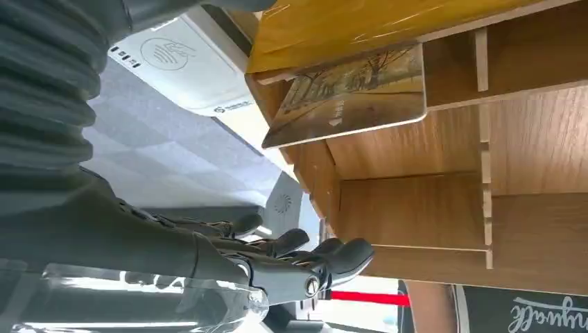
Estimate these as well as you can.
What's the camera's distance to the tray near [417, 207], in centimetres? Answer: about 21.0 centimetres
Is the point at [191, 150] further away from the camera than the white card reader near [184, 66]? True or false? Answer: true
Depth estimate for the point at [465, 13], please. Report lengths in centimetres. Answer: about 10.1 centimetres
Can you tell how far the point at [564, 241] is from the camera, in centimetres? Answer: about 18.3 centimetres
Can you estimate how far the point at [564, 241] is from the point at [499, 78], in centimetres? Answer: about 13.4 centimetres
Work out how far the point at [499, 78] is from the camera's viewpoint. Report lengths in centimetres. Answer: about 11.9 centimetres
